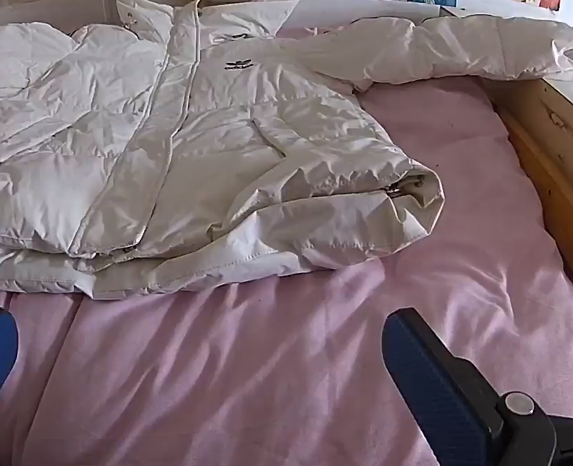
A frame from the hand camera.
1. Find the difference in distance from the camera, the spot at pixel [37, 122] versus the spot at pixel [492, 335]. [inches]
6.2 inches
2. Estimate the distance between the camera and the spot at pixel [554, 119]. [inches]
17.6 inches
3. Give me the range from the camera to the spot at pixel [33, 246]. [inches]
10.7 inches
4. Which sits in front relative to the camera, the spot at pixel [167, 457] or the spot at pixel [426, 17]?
The spot at pixel [167, 457]
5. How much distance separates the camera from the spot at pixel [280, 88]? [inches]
21.8 inches
